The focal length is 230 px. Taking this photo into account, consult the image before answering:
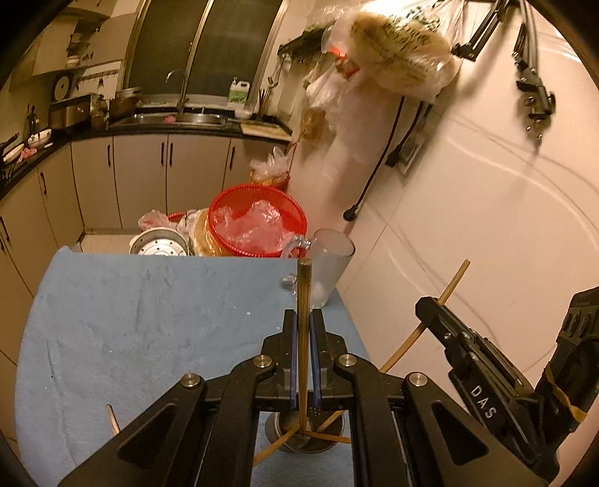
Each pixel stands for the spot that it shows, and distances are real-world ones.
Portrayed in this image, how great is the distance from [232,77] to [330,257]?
175.4 cm

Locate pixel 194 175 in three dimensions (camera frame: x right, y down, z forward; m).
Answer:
(-0.625, -0.483, 1.205)

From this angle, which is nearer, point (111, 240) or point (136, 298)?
point (136, 298)

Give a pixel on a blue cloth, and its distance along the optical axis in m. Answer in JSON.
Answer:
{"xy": [150, 318], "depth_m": 0.327}

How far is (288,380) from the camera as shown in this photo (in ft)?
0.235

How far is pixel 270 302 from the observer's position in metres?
0.444

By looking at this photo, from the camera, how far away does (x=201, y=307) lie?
0.385m

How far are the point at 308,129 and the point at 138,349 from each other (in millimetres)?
933

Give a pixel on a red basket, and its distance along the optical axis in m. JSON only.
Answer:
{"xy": [258, 225], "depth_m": 0.689}

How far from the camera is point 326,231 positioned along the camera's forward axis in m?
0.420

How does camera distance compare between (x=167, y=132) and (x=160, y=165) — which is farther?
(x=160, y=165)

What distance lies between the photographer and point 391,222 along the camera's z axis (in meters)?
0.517

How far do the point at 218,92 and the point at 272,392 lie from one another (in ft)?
6.384

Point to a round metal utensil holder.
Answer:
(305, 435)

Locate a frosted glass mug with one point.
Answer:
[330, 266]

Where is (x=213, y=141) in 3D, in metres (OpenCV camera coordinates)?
(-0.478, -0.642, 1.097)

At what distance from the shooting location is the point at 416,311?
158 millimetres

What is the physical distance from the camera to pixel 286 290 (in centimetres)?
48.1

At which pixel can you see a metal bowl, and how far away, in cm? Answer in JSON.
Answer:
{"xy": [159, 244], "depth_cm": 74.6}

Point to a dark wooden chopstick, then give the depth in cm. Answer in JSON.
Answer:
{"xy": [303, 292], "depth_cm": 10.7}

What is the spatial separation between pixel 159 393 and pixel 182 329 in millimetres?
121

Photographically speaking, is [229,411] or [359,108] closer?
[229,411]

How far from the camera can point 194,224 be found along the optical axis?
750mm
